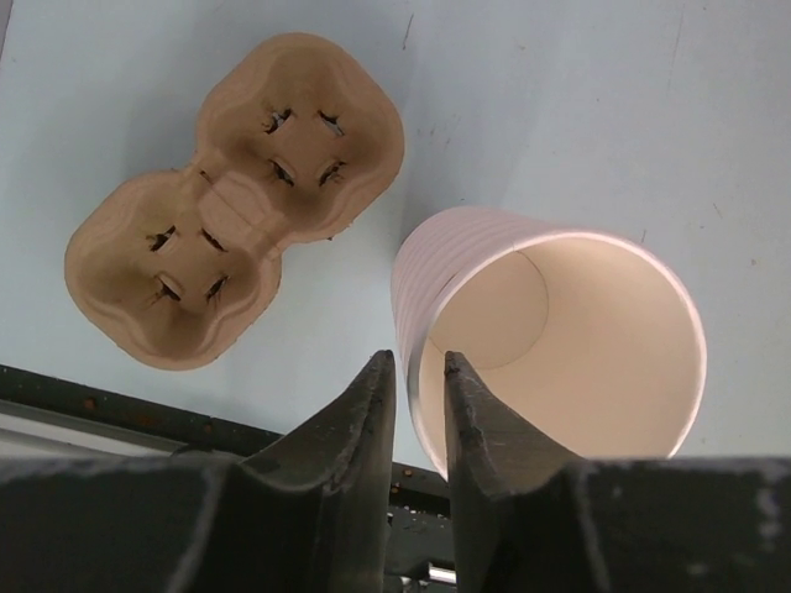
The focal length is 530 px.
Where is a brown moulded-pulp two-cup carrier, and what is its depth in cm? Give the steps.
Pixel: (231, 199)
Edge pixels: (106, 334), (365, 71)
Size in the image = √((365 - 106)² + (334 - 71)²) = 369 px
True size ≈ 21.5 cm
Depth = focal length · true size / size in the image = 530 · 21.5 / 369 = 30.9 cm
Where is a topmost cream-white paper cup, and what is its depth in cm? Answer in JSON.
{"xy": [590, 335], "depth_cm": 22.0}
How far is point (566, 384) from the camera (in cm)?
22.1
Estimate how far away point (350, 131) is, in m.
0.335
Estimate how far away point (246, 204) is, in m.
0.305
